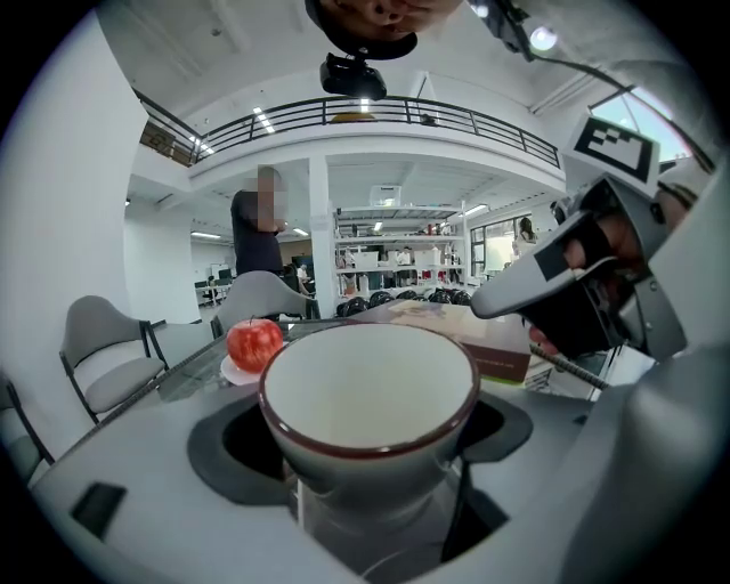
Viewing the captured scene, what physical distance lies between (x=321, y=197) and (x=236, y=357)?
2.275 m

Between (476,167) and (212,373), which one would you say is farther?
(476,167)

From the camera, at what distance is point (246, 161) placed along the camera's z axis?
1.829 meters

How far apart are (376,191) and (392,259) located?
98.3 cm

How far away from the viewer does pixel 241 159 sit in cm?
181.0

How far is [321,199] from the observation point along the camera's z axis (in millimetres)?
2013

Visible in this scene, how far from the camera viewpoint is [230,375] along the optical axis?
17.3 centimetres

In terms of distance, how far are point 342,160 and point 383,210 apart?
0.980 metres

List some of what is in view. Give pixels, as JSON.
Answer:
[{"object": "cup", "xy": [368, 389]}]

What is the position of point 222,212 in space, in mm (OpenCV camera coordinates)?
(-3391, -1908, 3248)

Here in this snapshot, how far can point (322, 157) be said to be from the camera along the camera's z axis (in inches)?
75.84

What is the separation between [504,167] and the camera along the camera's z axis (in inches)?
79.75

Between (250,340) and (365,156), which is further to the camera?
(365,156)

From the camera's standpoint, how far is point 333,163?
2.208 meters

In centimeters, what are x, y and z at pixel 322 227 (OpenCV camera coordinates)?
(-52.8, -81.6, 207.5)

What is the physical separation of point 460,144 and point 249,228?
10.069ft

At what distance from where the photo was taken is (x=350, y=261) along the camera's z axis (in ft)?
7.571

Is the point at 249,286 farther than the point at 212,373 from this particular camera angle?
Yes
